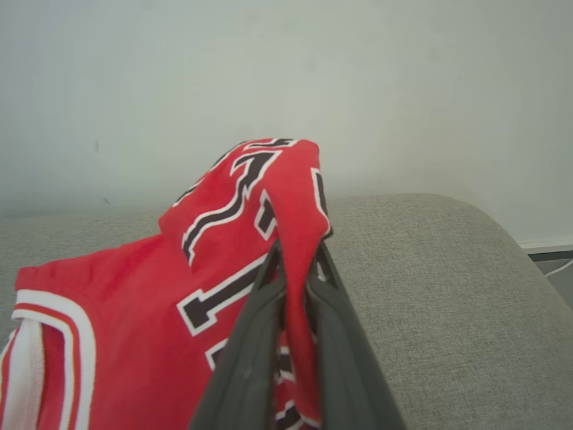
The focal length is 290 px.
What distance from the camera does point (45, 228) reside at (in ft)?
0.785

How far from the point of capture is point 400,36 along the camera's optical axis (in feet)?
1.043

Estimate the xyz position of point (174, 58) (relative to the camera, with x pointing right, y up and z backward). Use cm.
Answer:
(-11.8, 16.5, -31.2)

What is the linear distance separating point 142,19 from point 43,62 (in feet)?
0.374

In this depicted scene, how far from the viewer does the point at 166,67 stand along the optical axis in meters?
0.319

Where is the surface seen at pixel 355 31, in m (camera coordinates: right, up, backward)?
(0.075, 0.200, -0.310)

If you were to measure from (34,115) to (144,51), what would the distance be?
165 millimetres

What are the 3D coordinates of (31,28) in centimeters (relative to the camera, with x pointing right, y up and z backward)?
(-24.2, 17.7, -27.6)

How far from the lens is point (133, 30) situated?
11.33 inches

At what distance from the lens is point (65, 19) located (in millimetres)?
275

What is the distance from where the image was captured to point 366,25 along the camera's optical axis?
305 mm

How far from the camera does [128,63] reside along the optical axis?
0.311 m

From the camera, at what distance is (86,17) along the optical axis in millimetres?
275

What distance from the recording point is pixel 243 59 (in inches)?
12.60
